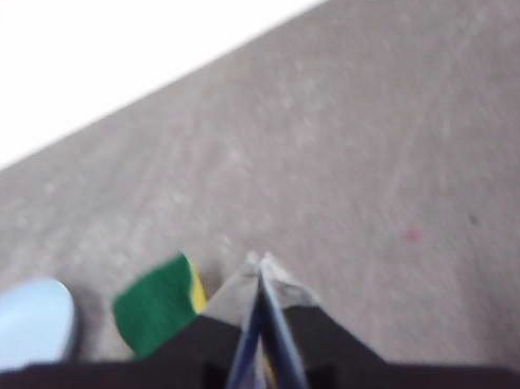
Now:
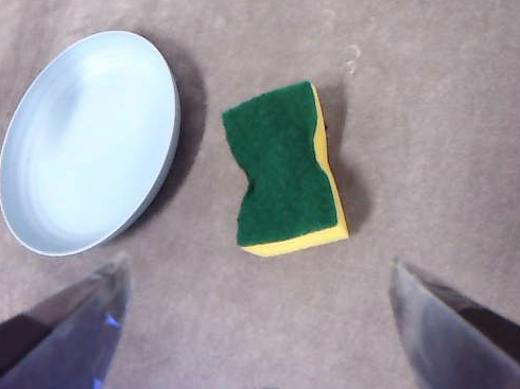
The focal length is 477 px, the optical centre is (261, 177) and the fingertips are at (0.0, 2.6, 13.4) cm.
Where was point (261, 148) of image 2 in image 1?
[144, 314]
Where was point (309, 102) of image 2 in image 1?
[183, 263]
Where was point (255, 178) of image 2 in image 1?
[138, 343]
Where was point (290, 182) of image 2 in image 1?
[167, 326]
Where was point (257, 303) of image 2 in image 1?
out of view
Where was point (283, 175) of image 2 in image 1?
[162, 323]
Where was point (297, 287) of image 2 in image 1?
out of view
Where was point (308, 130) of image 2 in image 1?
[182, 285]
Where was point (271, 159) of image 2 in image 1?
[152, 319]
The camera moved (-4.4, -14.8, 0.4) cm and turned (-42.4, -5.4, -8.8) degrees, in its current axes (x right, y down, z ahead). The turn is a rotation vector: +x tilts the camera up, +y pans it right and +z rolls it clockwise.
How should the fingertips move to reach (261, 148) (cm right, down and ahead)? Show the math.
Match in image 1: (144, 314)
Lens distortion: small
Without the rotation = (144, 314) rotated by (42.4, 5.4, 8.8) degrees = (194, -76)
Disparity in y = -76 - 148 = -224 px
Pixels from centre = -76 - 177 = -253 px
Depth = (focal length * move down - pixels from centre * move ahead) / disparity = (477 * (-14.8) - (-253) * 0.4) / (-224) = (-7059.6 - (-101.2)) / (-224) = -6958.4 / (-224) = 31.1 cm
Right of the camera = (x - centre x) * depth / focal length = (261 - 261) * 31.1 / 477 = 0.0 cm
Down from the camera = (y - centre y) * depth / focal length = (148 - 177) * 31.1 / 477 = -1.9 cm
From the fingertips = (right, down, depth) - fingertips = (0.0, -1.9, 31.1) - (0.0, 2.6, 13.4) = (0.0, -4.5, 17.7) cm
Would closing now pinch that exact spot? no
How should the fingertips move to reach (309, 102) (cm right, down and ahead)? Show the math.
Match in image 1: (183, 263)
Lens distortion: small
Without the rotation = (183, 263) rotated by (42.4, 5.4, 8.8) degrees = (239, -133)
Disparity in y = -133 - 102 = -235 px
Pixels from centre = -133 - 177 = -310 px
Depth = (focal length * move down - pixels from centre * move ahead) / disparity = (477 * (-14.8) - (-310) * 0.4) / (-235) = (-7059.6 - (-124)) / (-235) = -6935.6 / (-235) = 29.5 cm
Right of the camera = (x - centre x) * depth / focal length = (309 - 261) * 29.5 / 477 = 3.0 cm
Down from the camera = (y - centre y) * depth / focal length = (102 - 177) * 29.5 / 477 = -4.6 cm
From the fingertips = (right, down, depth) - fingertips = (3.0, -4.6, 29.5) - (0.0, 2.6, 13.4) = (3.0, -7.2, 16.1) cm
Would closing now pinch that exact spot? no
